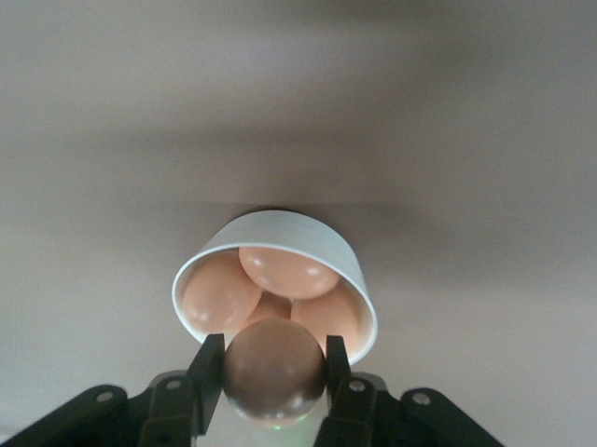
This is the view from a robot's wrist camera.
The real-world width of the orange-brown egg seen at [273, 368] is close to 4.1 cm.
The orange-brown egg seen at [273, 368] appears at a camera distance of 13.5 cm.
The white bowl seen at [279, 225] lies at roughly 19.1 cm from the camera.
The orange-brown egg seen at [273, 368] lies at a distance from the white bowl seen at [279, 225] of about 7.8 cm.
